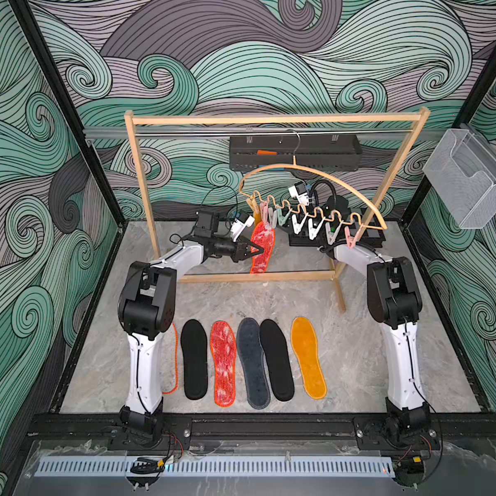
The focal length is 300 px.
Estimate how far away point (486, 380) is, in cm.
86.2
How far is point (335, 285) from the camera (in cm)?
101.8
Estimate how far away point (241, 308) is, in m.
0.984
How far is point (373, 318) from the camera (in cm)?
64.9
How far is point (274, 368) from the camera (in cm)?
84.2
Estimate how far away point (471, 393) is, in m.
0.817
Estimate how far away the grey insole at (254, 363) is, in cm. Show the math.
Edge pixels: (246, 317), (262, 409)
True size ≈ 25.8 cm
Apparent size = sqrt((262 - 246)^2 + (409 - 317)^2) = 93 px
Depth = focal length * true size / apparent size = 300 * 25.8 / 93 = 83.2 cm
